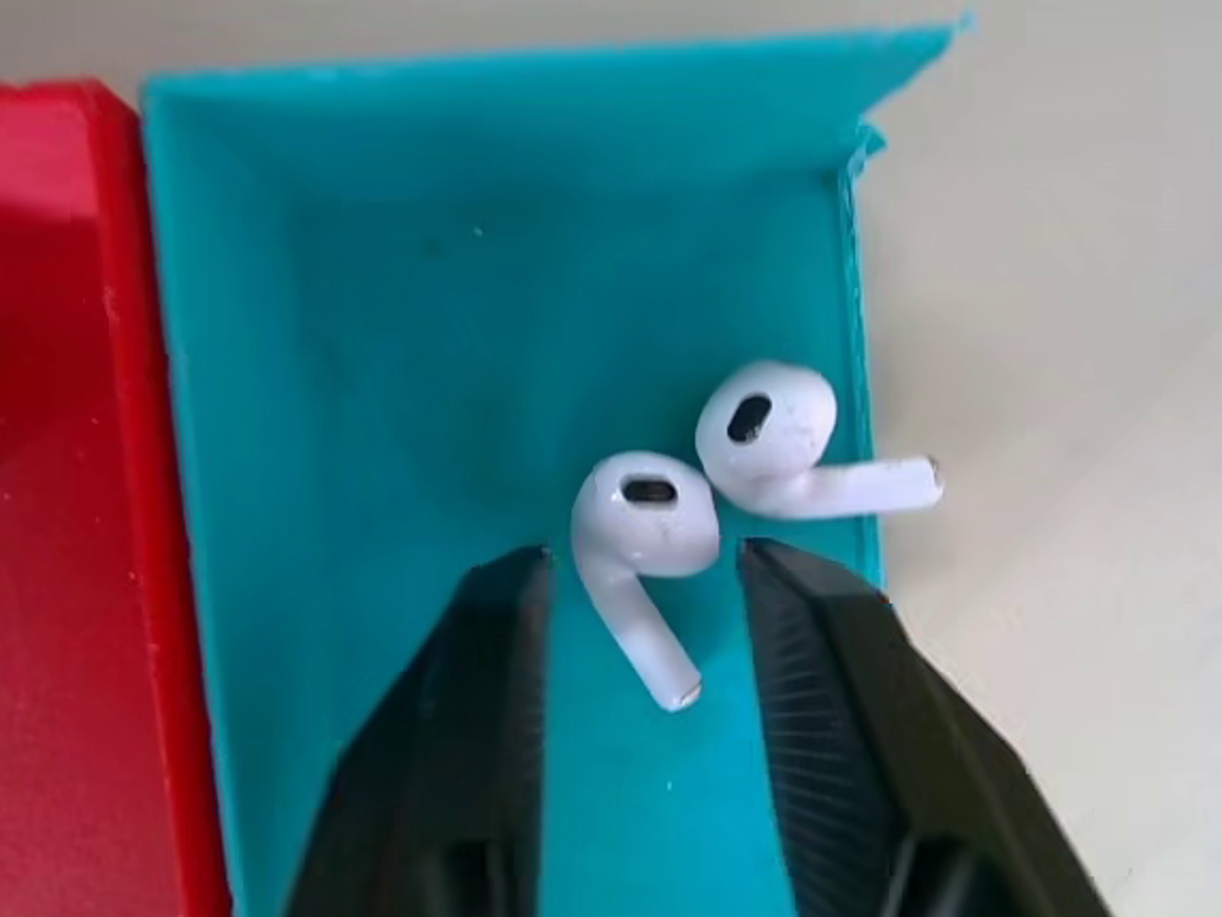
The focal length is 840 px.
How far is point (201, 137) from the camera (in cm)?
9.1
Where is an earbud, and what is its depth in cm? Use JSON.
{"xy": [642, 506], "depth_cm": 10.7}
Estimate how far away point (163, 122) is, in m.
0.084
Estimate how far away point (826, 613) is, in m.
0.074
